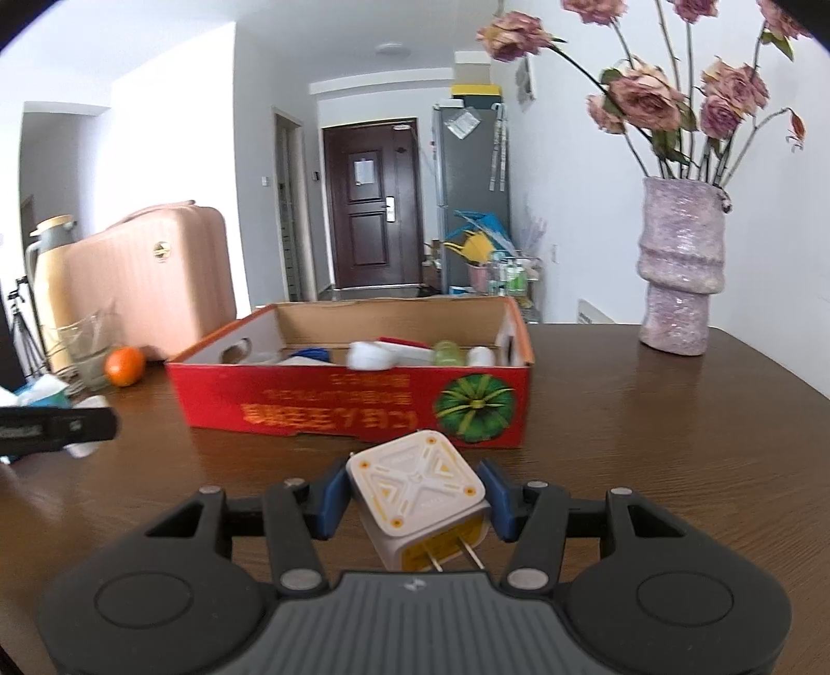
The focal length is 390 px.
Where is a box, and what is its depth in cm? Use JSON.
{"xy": [480, 406], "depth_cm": 27.6}
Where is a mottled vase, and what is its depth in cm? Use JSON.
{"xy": [684, 221], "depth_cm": 37.1}
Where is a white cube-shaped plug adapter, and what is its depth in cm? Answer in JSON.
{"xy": [419, 495], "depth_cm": 11.4}
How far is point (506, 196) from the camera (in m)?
2.686
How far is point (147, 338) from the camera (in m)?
0.490
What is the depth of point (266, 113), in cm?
260.1
